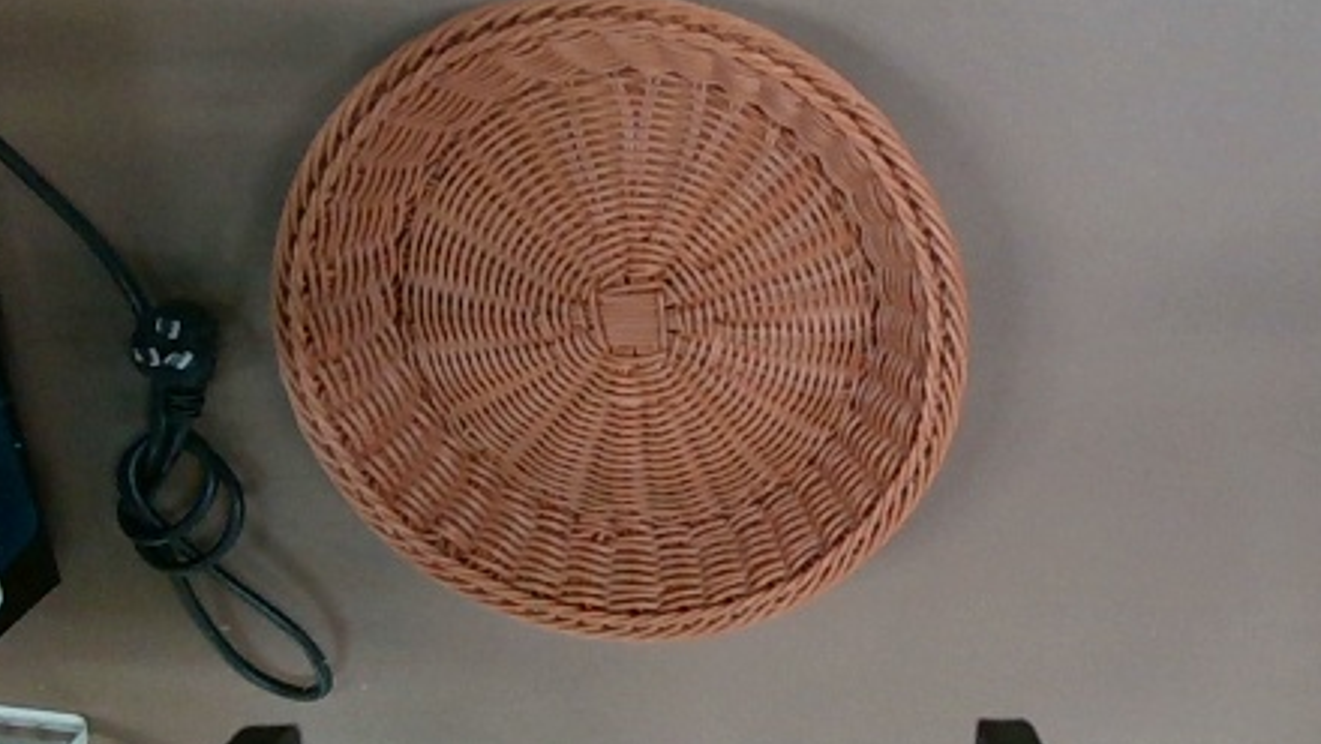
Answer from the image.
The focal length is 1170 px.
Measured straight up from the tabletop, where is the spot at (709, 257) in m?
0.017 meters.

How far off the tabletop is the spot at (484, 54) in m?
0.044 meters.

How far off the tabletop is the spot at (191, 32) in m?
0.000 meters.

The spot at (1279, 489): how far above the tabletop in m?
0.000 meters.

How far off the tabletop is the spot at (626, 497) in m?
0.016 meters.

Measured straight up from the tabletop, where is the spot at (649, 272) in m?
0.016 meters.

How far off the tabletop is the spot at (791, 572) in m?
0.054 meters.

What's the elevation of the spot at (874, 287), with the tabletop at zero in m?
0.022 meters.

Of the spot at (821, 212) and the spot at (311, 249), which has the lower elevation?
The spot at (821, 212).

